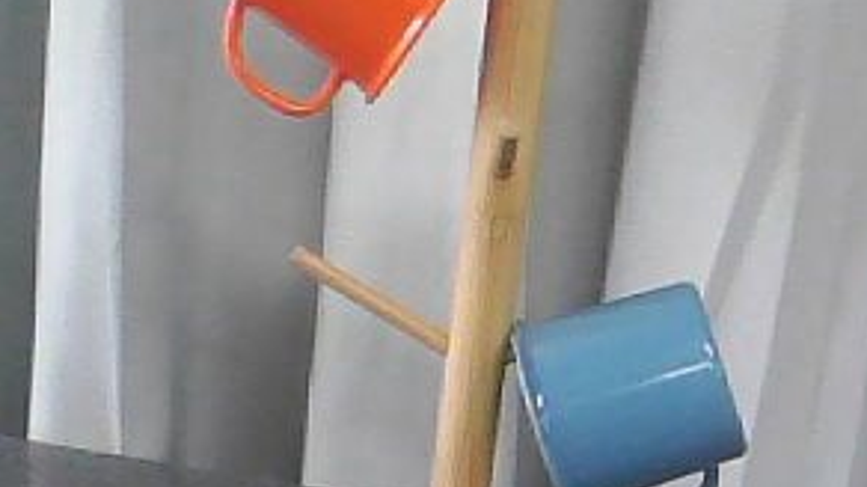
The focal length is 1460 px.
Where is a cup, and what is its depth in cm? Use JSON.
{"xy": [622, 375], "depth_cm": 49.4}
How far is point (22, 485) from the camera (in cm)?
67.1
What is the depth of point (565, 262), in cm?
69.6
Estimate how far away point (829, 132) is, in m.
0.62
